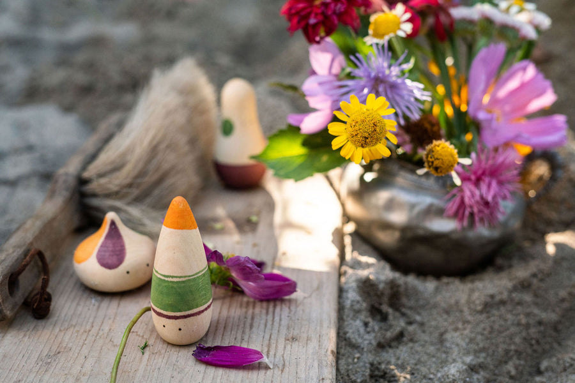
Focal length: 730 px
Prompt: How long is the pink cosmos flower near (513, 102) please in cm?
Response: About 6.7 centimeters

Prompt: Which thing is bigger actually, the wooden toy figure near (181, 278) or the metal pot?
Response: The metal pot

Prompt: I need the width of the wooden toy figure near (181, 278). [cm]
Response: About 2.6 centimeters

Prompt: Could you tell me how far apart the metal pot near (419, 219) and the pink cosmos flower near (513, 102) really are in cm?
Response: About 8.8 centimeters

